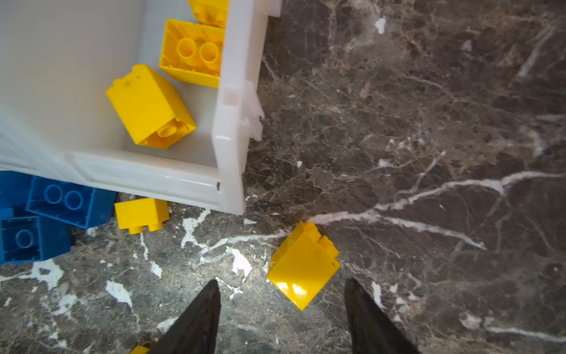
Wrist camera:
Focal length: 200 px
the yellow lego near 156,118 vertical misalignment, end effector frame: 6.1 cm up
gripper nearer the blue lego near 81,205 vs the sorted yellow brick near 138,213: the sorted yellow brick
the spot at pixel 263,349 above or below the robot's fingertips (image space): below
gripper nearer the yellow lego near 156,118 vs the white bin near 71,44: the yellow lego
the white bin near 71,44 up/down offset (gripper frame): 9.9 cm up
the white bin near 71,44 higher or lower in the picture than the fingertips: higher
